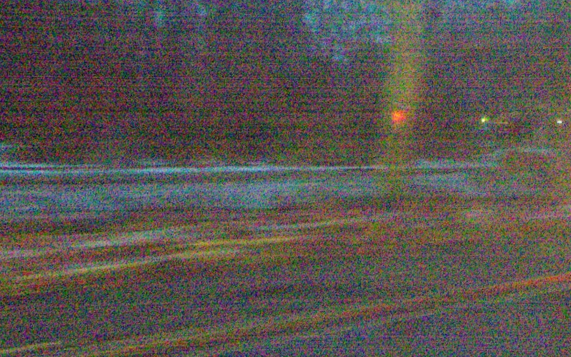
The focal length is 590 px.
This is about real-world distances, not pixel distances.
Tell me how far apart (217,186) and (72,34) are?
2.59 meters

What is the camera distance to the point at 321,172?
809cm

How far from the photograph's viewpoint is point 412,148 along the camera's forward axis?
890cm

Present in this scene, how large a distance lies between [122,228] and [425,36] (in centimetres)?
594

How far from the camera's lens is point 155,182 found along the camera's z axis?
333 inches

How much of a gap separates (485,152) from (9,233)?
25.5 ft

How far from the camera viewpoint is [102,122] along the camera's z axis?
7.26 m

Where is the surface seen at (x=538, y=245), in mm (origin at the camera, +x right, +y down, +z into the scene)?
(3025, 788, 6766)

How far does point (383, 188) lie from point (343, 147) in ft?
2.86

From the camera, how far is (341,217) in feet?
24.5

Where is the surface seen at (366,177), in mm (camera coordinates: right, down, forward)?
(1278, -6, 9226)

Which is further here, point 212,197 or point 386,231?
point 212,197

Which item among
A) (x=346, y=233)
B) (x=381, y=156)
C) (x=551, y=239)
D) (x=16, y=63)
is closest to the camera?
(x=346, y=233)

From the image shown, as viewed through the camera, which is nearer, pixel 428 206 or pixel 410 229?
pixel 410 229

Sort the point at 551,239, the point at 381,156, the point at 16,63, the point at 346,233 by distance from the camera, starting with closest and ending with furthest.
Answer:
the point at 346,233, the point at 551,239, the point at 16,63, the point at 381,156

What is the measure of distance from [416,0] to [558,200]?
12.8ft

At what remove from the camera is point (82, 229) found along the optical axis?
7626 mm

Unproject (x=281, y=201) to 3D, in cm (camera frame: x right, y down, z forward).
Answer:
(-4, 35, 965)

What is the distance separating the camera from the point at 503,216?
7.75 metres

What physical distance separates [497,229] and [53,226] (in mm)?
5160

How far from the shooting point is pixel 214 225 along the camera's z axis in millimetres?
6951

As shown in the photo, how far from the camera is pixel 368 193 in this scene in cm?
889
